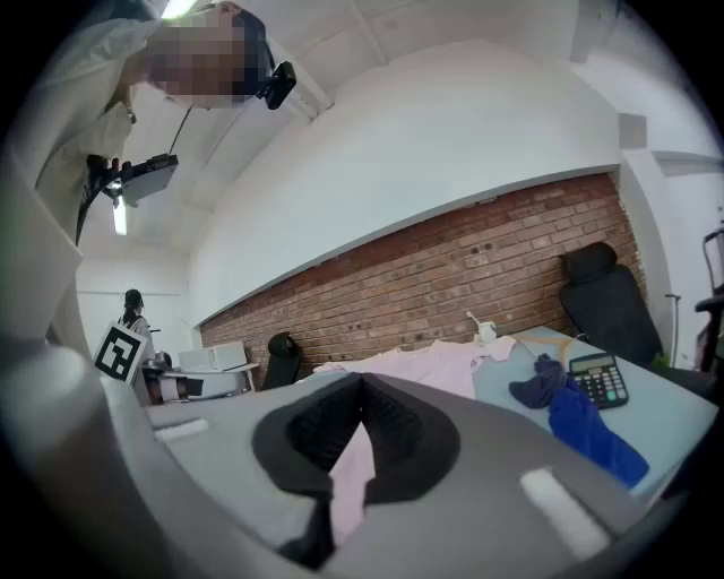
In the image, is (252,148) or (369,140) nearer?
(369,140)

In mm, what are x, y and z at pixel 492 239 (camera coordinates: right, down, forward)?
(642, -244, 714)

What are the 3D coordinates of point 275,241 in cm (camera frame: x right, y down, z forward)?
(-68.0, -36.2, 121.1)

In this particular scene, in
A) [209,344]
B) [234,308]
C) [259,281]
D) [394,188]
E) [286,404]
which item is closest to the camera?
[286,404]

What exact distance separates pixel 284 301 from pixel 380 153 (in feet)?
4.18

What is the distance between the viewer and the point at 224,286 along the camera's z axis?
165.8 cm

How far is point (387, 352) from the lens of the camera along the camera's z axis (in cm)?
89.4

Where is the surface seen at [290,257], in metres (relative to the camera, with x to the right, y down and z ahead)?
(-0.511, -0.216, 1.126)

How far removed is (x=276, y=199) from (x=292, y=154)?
44.5 cm

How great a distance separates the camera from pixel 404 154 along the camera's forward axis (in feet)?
2.55

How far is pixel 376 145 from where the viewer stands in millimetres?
853

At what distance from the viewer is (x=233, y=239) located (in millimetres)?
1590

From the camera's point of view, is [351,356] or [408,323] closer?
[408,323]

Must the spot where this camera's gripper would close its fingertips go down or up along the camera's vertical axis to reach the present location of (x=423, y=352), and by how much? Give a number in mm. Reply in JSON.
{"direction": "down", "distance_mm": 248}

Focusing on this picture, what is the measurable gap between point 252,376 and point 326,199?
1922 millimetres

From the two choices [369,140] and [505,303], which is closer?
[505,303]

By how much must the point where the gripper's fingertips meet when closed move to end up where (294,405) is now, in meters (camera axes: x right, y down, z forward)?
(-0.022, -0.003, -0.046)

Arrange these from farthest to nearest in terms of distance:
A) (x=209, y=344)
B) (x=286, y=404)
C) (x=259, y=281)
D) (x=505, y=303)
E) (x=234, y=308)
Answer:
(x=209, y=344)
(x=234, y=308)
(x=259, y=281)
(x=505, y=303)
(x=286, y=404)

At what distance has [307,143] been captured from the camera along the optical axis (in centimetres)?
112.8

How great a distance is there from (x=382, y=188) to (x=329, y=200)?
350mm

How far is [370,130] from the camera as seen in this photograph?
0.87 m

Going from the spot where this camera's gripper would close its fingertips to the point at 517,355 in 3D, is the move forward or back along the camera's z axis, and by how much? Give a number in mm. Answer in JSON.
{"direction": "forward", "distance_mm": 342}

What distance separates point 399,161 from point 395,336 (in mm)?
966

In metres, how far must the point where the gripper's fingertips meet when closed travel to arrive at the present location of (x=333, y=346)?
1.07

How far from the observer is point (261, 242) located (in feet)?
4.27

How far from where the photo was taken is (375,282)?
3.252ft

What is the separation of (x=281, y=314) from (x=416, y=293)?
1.11 m
